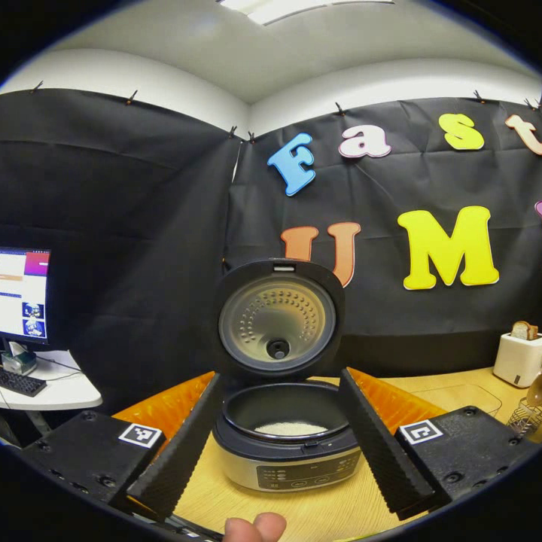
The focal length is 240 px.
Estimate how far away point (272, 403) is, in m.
0.37
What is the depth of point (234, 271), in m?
0.32
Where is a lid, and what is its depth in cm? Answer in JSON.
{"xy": [280, 299], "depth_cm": 36.3}
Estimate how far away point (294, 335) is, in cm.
38.8
